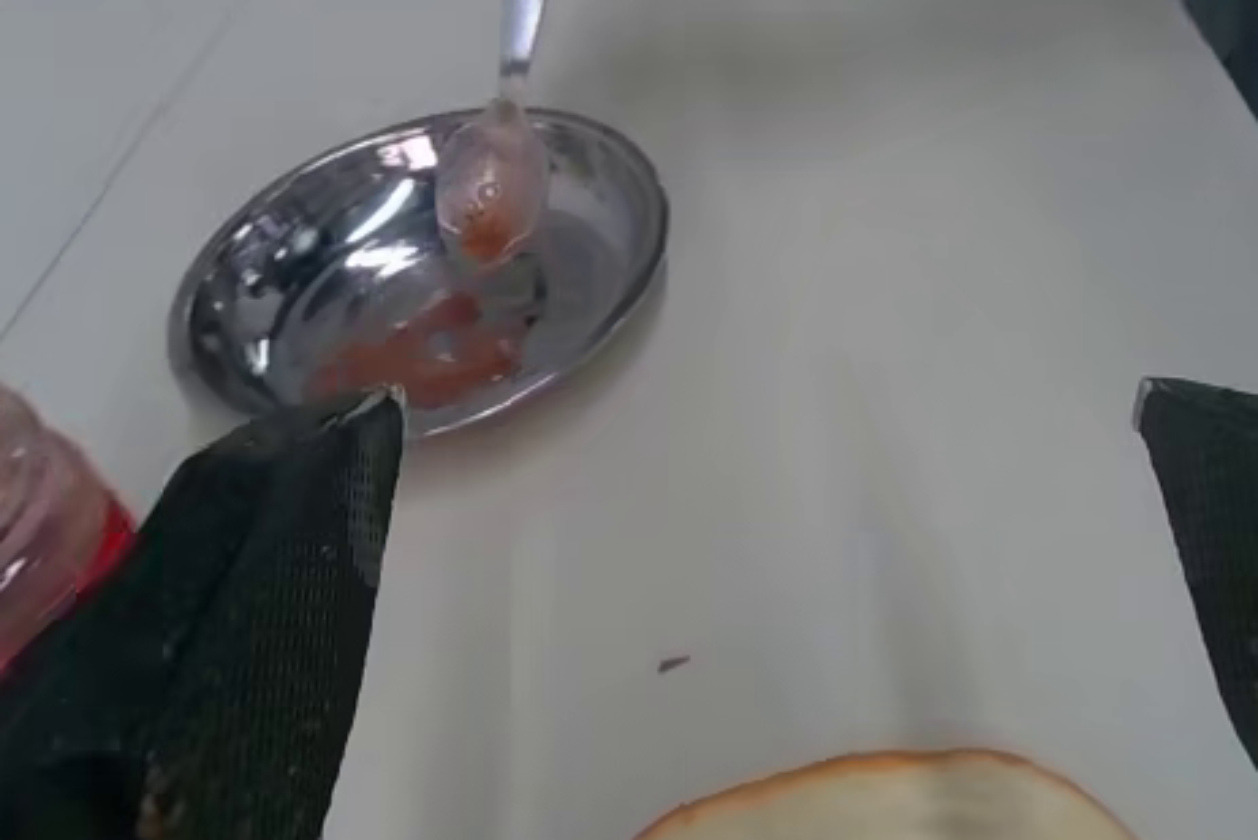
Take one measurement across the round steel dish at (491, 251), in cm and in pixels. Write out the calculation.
Real size ≈ 13.3 cm
Edge pixels: (189, 372), (658, 185)
Size in the image = √((658 − 189)² + (372 − 185)²) = 505 px
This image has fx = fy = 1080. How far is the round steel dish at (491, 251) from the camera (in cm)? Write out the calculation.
Depth = focal length × real size ÷ size in the image = 1080 × 13.3 ÷ 505 = 28.4 cm
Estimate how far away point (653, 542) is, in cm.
23.6
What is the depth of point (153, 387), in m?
0.303
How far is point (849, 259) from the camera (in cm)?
29.2
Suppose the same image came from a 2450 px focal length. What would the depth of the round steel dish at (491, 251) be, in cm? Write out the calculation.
Depth = focal length × real size ÷ size in the image = 2450 × 13.3 ÷ 505 = 64.5 cm
